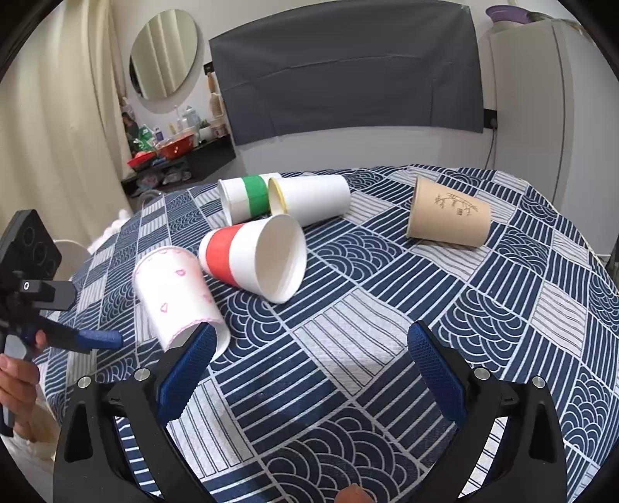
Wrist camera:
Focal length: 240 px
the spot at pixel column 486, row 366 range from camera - 12.0 cm
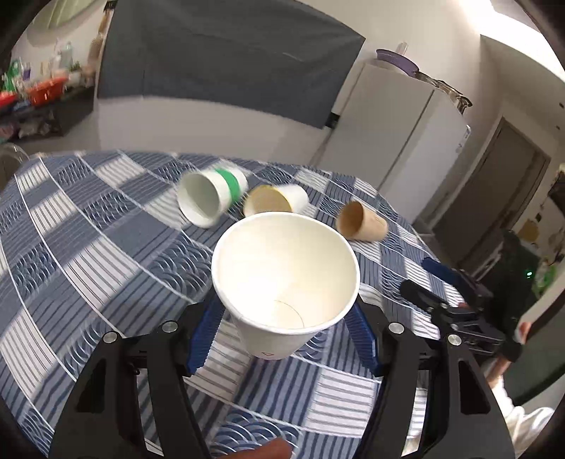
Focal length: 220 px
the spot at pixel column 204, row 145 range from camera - 94.0 cm
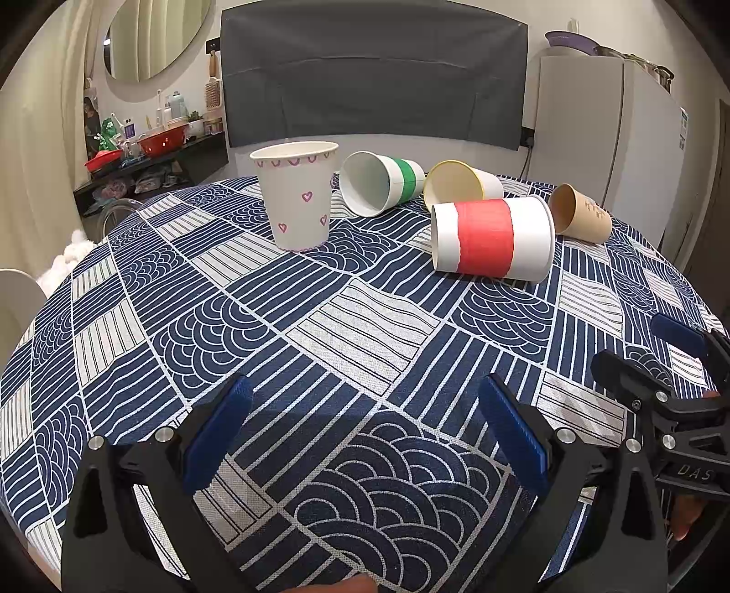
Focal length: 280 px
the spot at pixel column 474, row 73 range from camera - 73.4 cm
